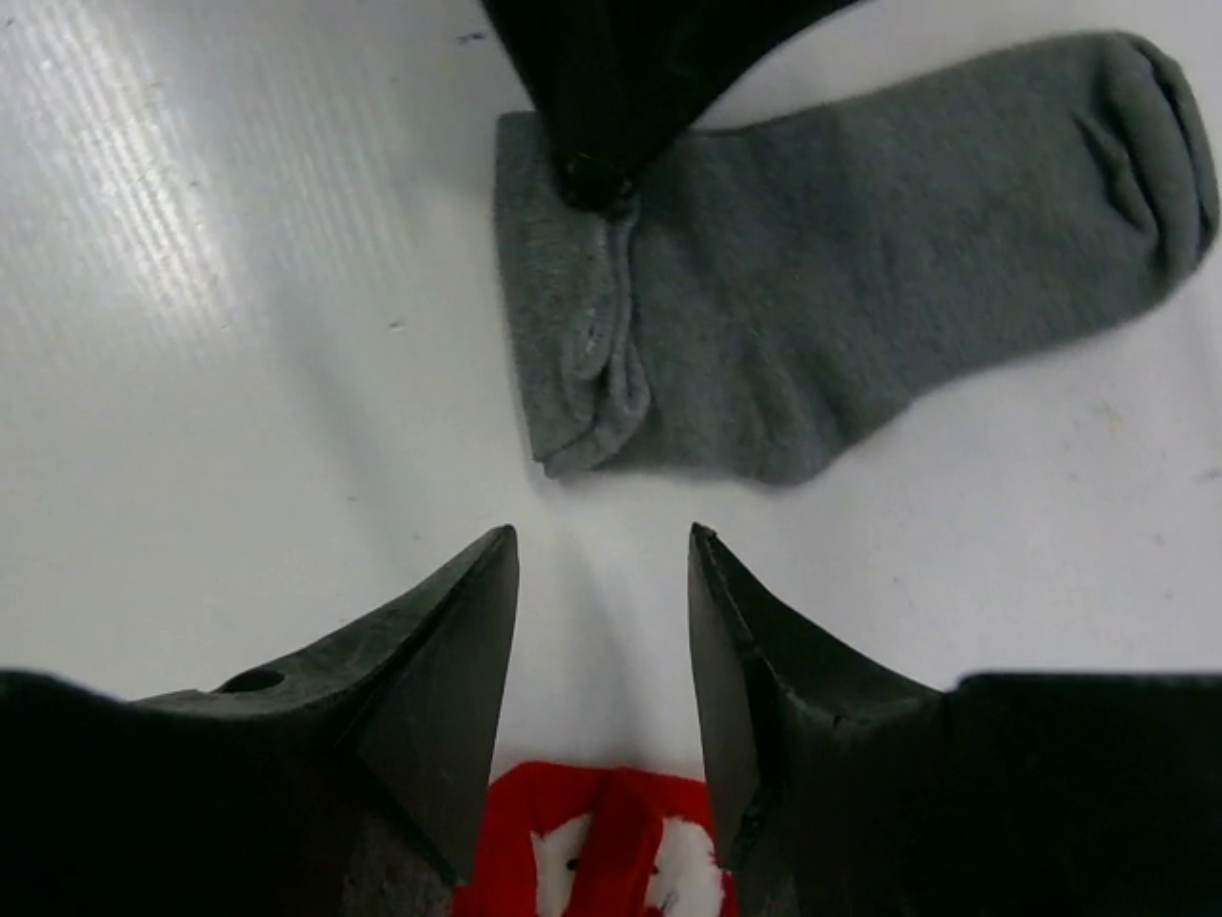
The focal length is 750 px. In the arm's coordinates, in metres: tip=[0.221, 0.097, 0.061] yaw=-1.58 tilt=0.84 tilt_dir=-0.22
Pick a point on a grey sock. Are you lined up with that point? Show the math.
Grey sock: at (879, 249)
Going straight down, the gripper lands at: (562, 510)
Gap right in the image ≈ 0.089 m
Gap up in the image ≈ 0.073 m
Image right, in the arm's axes = (cos(yaw), sin(yaw)) = (cos(-1.58), sin(-1.58)) = (-0.009, -1.000)
Image up, in the arm's axes = (-sin(yaw), cos(yaw)) = (1.000, -0.009)
Move = gap right × image right + gap up × image up = 0.089 × (-0.009, -1.000) + 0.073 × (1.000, -0.009) = (0.072, -0.090) m
Target = tip + move = (0.221, 0.097) + (0.072, -0.090) = (0.293, 0.007) m
Distance to move = √(0.072² + (-0.090)²) = 0.115 m
Lined up (within 0.02 m)? 0.115 ≥ 0.02, so no
